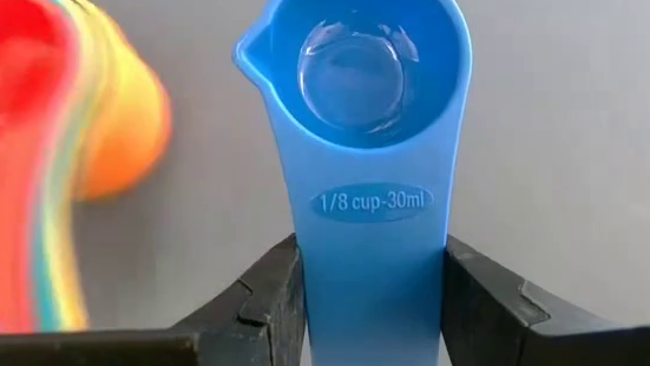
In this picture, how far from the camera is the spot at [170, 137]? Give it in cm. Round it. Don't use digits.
twenty-one centimetres
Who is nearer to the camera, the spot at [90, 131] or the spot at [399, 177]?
the spot at [399, 177]
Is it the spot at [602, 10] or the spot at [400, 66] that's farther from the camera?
the spot at [602, 10]
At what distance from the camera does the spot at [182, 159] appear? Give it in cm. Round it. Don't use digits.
twenty-one centimetres
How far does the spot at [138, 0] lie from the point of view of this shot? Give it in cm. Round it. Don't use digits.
twenty-three centimetres
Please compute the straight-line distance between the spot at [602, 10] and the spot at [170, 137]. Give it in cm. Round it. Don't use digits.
twenty-five centimetres
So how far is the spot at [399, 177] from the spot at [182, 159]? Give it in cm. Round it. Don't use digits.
sixteen centimetres
